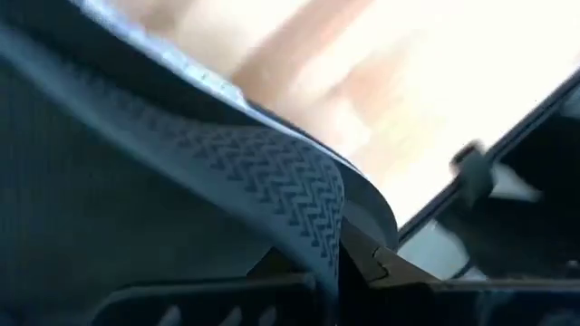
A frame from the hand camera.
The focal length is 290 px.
[INFO] camera-to-surface at (104, 260) distance (centimetres): 15.8
[INFO] estimated 3D distance, the surface at (161, 287) to the surface at (0, 177) (centimetres): 14.7
[INFO] measured distance the surface at (490, 107) to the surface at (104, 260) (centimetres): 27.0
